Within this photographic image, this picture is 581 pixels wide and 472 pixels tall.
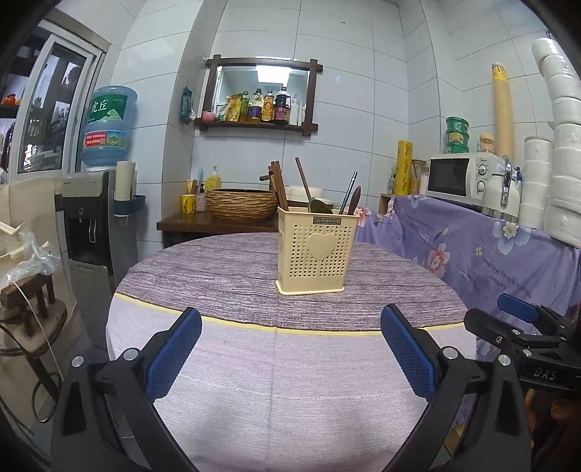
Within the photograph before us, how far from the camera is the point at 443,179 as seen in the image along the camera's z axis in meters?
0.91

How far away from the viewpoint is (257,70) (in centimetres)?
114.0

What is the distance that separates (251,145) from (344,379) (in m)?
1.35

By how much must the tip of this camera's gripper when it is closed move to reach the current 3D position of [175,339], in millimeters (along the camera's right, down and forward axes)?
(-49, 6, -51)

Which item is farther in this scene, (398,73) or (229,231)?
(398,73)

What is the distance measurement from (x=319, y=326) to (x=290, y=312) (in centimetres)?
5.7

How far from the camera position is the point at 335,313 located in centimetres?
35.4

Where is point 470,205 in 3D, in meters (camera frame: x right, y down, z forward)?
(0.781, -0.166, 0.728)

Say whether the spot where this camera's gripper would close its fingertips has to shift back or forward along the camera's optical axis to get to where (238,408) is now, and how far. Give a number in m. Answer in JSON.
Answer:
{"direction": "forward", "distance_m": 0.036}

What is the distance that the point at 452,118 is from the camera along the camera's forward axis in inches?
32.45

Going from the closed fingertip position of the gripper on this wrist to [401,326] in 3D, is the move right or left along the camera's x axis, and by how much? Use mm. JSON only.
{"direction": "right", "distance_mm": 50}

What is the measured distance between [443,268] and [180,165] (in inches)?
55.36

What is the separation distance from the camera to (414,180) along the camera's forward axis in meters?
1.18

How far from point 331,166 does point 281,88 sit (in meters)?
0.61

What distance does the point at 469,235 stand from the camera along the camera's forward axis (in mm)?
644

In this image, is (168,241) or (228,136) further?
(228,136)

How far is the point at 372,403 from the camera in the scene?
0.18 m

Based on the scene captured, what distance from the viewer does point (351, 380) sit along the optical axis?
213mm

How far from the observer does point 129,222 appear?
2.872ft

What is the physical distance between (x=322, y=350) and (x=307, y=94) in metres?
1.44

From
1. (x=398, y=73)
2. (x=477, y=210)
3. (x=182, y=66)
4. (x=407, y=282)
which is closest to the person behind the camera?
(x=407, y=282)

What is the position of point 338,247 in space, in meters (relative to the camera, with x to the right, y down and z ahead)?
(0.086, 0.007, 0.401)

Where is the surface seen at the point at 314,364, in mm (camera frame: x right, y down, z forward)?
(28, 146, 239)

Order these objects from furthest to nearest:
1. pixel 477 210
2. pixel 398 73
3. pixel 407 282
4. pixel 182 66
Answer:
pixel 398 73, pixel 182 66, pixel 477 210, pixel 407 282

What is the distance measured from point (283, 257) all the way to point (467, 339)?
0.36 m

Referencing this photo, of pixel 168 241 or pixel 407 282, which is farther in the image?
pixel 168 241

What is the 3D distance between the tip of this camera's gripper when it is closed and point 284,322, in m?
0.21
